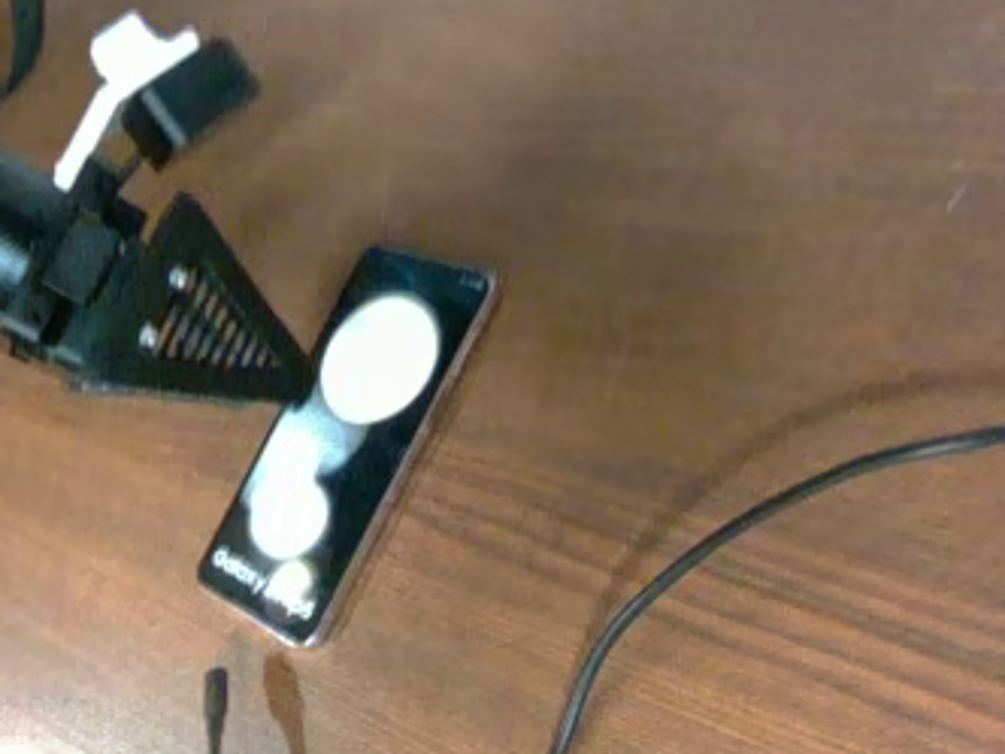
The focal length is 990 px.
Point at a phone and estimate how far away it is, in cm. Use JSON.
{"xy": [310, 510], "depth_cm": 39.3}
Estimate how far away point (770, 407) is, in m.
0.320
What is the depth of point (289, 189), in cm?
48.3
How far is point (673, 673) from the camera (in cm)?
30.6
